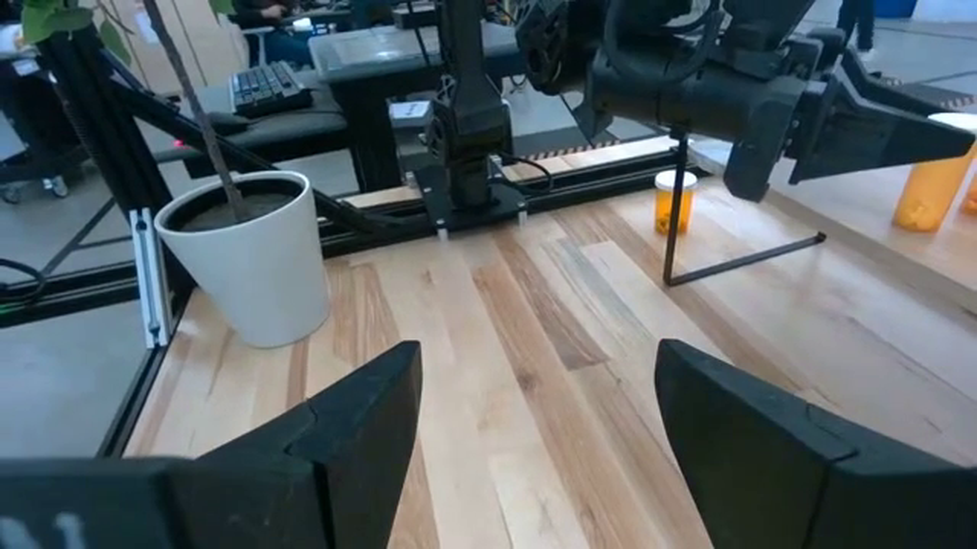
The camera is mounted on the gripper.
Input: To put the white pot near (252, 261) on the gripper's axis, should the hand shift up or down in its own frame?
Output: For pointing at the white pot near (252, 261), the required vertical shift in the end effector's frame is down.
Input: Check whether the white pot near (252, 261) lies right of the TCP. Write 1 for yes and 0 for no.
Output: 0
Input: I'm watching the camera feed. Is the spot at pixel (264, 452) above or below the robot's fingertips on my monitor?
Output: In the picture, the spot at pixel (264, 452) is below the robot's fingertips.
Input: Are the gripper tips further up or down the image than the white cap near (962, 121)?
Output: In the image, the gripper tips appear further down.
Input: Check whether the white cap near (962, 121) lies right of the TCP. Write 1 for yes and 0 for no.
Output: 1
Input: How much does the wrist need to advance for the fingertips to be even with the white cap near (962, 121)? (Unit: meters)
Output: Depth-wise, along the approach, the white cap near (962, 121) lies in front of the fingers by 0.185 meters.
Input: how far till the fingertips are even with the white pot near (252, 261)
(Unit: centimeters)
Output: Along the tool axis, the white pot near (252, 261) sits beyond the tool tip by 30.9 centimeters.
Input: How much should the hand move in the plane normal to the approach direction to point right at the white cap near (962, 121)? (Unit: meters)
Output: In the gripper frame, pointing the fingers straight at the white cap near (962, 121) calls for a shift of 0.248 meters to the right and 0.042 meters up.
